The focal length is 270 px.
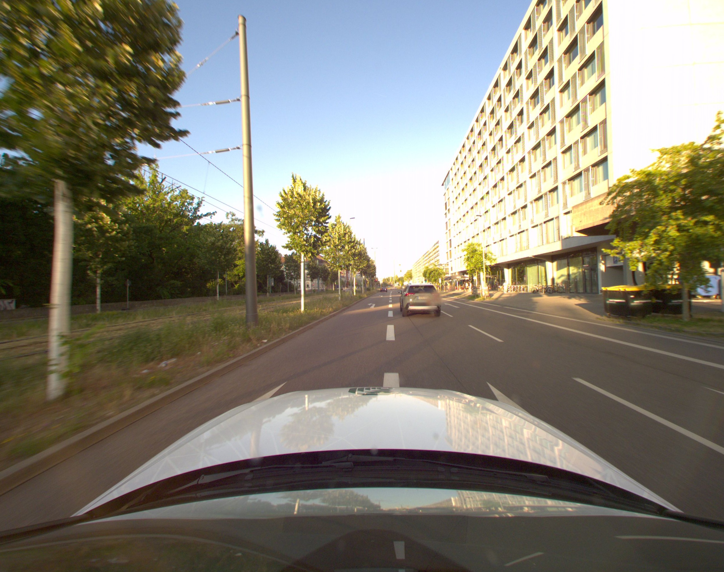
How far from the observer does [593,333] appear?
829cm

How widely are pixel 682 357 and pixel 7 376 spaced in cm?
1144

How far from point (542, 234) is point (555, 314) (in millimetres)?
19048

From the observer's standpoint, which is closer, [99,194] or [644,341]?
[99,194]

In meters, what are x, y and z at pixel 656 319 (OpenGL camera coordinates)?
(10.47, -1.25, -9.80)

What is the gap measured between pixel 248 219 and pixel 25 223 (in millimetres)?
24795

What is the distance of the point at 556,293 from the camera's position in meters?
26.6

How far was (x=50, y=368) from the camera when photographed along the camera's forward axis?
4.15 meters

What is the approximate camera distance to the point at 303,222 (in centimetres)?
1291

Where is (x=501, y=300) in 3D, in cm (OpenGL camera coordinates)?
(1194, -140, -2409)

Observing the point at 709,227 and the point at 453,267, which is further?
the point at 453,267

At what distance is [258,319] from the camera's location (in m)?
8.55

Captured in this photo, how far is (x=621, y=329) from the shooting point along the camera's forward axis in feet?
29.5

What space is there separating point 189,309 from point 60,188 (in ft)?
56.5

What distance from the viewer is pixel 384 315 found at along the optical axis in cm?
1368

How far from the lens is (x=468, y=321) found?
1125 cm

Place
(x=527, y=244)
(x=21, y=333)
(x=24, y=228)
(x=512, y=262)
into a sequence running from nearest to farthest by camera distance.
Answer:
(x=21, y=333) < (x=24, y=228) < (x=527, y=244) < (x=512, y=262)

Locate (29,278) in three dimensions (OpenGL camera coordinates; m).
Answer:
(-25.35, 0.46, -20.33)

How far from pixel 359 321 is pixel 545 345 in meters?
6.88

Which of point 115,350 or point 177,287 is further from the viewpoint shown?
point 177,287

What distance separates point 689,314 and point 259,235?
2384 inches

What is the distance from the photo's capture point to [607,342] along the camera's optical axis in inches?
277

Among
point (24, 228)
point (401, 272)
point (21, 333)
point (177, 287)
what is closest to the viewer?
point (21, 333)
